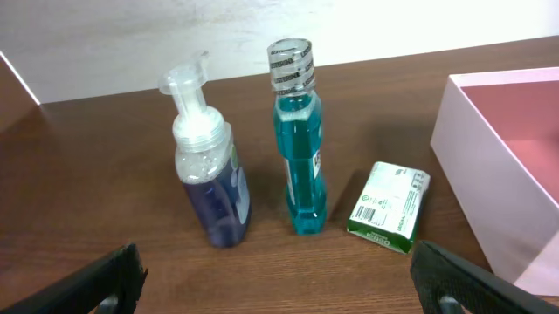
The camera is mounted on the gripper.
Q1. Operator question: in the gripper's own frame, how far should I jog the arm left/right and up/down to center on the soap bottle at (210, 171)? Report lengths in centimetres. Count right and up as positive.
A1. [-5.3, -3.4]

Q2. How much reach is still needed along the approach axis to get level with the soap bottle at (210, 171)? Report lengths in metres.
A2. 0.122

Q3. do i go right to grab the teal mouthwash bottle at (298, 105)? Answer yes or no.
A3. yes

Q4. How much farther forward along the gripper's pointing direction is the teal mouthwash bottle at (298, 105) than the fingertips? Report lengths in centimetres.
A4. 12.5

